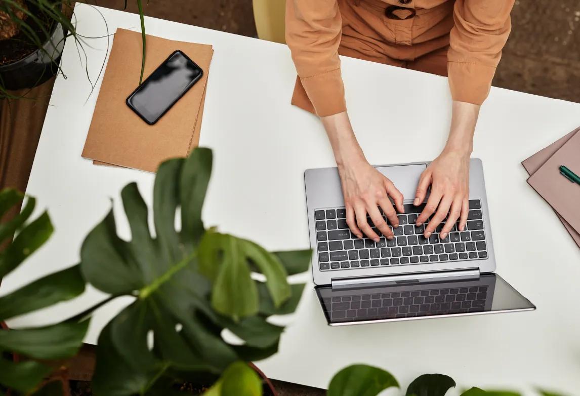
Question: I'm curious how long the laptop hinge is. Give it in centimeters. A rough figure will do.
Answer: Around 26 cm, longest side.

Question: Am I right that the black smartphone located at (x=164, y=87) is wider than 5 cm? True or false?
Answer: True.

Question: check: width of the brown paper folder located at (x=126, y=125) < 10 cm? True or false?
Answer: False.

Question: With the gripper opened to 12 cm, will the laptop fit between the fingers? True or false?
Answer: False.

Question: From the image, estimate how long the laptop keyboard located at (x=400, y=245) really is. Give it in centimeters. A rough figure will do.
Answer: 30 cm or so.

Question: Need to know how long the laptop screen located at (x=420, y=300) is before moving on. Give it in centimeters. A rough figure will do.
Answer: It's about 35 cm long.

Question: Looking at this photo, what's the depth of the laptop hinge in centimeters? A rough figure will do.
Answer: Somewhere near 119 cm.

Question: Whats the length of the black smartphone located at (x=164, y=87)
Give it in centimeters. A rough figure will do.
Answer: About 14 cm.

